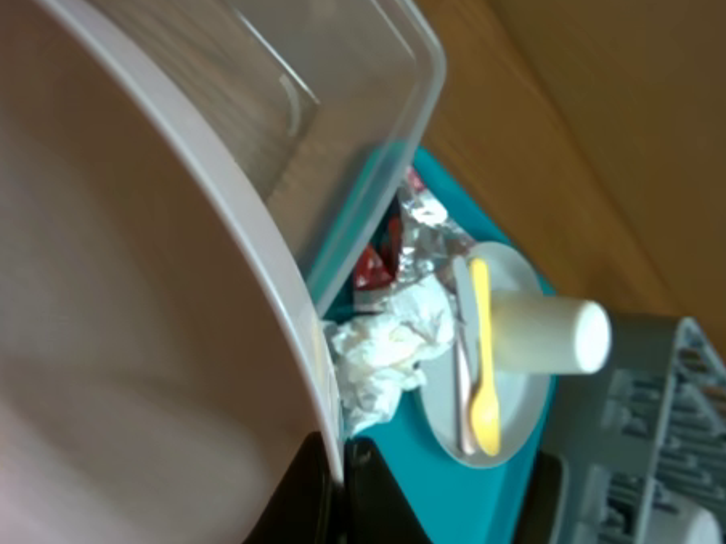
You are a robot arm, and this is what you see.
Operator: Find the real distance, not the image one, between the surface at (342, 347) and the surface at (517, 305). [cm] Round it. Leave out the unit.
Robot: 19
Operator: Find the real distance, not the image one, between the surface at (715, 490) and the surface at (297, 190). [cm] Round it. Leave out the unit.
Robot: 56
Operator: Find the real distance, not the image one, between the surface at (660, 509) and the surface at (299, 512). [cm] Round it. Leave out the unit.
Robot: 60
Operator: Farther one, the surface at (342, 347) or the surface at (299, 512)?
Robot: surface at (342, 347)
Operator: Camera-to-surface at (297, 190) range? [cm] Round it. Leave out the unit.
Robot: 34
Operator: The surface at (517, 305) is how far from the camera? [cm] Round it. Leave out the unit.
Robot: 44
